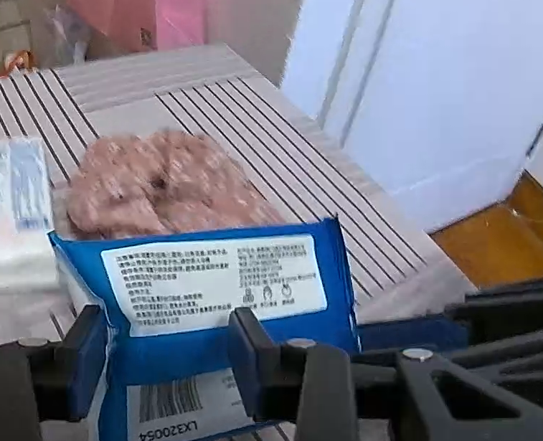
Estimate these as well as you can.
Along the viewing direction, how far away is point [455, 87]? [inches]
34.8 inches
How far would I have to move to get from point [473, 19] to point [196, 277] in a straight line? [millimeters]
771 millimeters
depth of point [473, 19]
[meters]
0.771 meters
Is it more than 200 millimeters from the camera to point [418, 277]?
Yes
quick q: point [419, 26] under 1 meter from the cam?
Yes
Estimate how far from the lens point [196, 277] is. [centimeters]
17.3 centimeters
